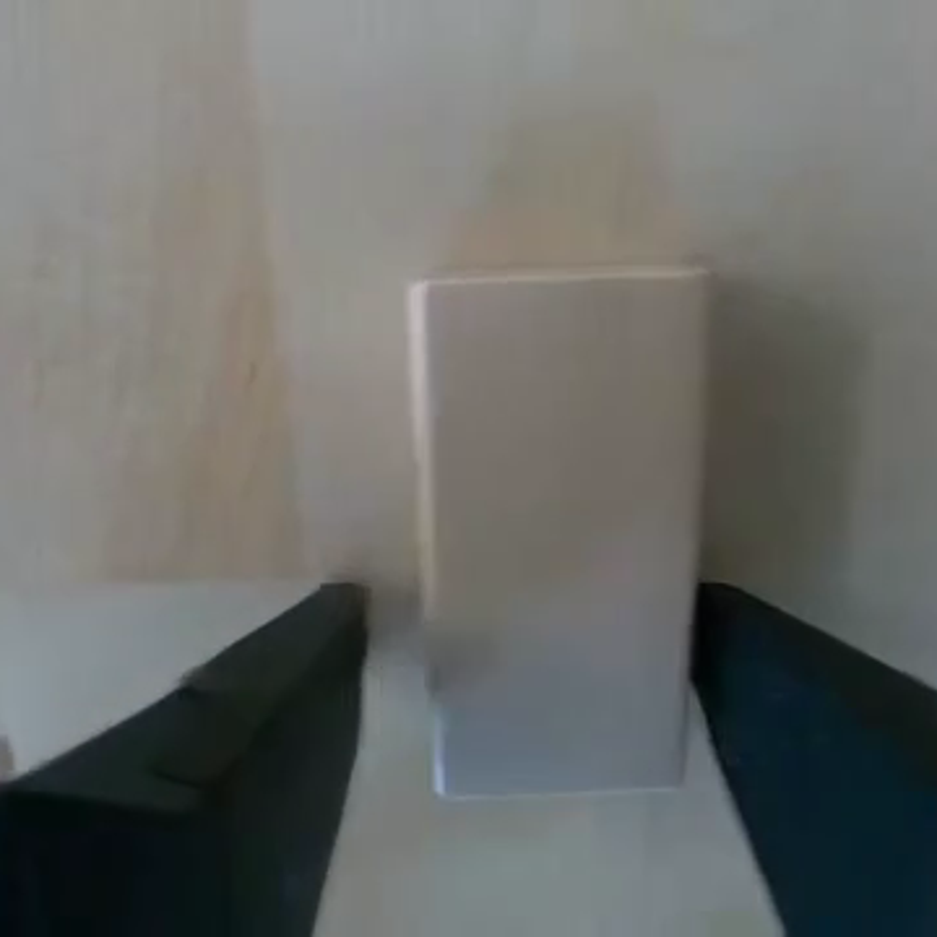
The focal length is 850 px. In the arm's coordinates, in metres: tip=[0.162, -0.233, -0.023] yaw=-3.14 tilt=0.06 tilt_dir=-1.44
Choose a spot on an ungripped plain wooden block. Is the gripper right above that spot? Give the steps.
Ungripped plain wooden block: pixel (560, 521)
Where the gripper would land: (549, 624)
Gap right in the picture ≈ 0.000 m
Gap up in the picture ≈ 0.020 m
Picture right, in the arm's axes = (cos(yaw), sin(yaw)) = (cos(-3.14), sin(-3.14)) = (-1.000, -0.002)
Picture up, in the arm's axes = (-sin(yaw), cos(yaw)) = (0.002, -1.000)
Move = gap right × picture right + gap up × picture up = 0.000 × (-1.000, -0.002) + 0.020 × (0.002, -1.000) = (0.000, -0.020) m
Goal = tip + move = (0.162, -0.233) + (0.000, -0.020) = (0.162, -0.253) m
Length of the move = √(0.000² + (-0.020)²) = 0.02000 m
Lined up (within 0.02 m)? 0.02000 ≥ 0.02, so no
